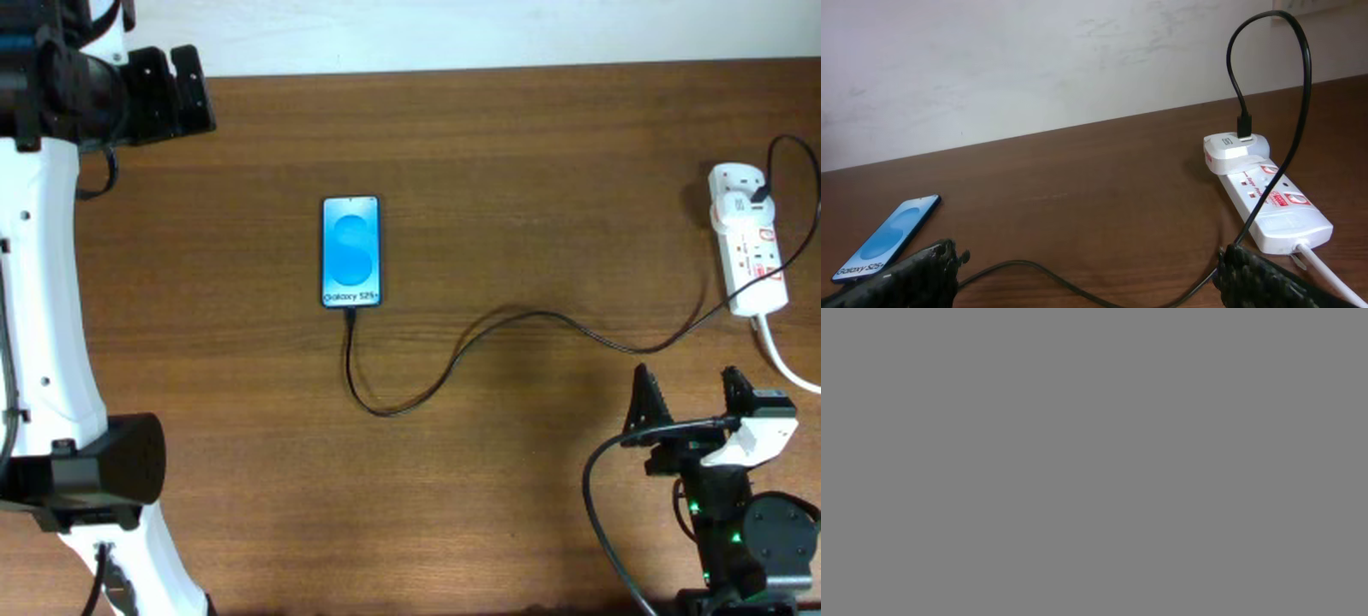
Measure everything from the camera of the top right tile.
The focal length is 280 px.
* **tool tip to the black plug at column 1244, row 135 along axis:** 25 cm
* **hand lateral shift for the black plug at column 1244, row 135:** right by 19 cm
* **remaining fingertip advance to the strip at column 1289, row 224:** 14 cm
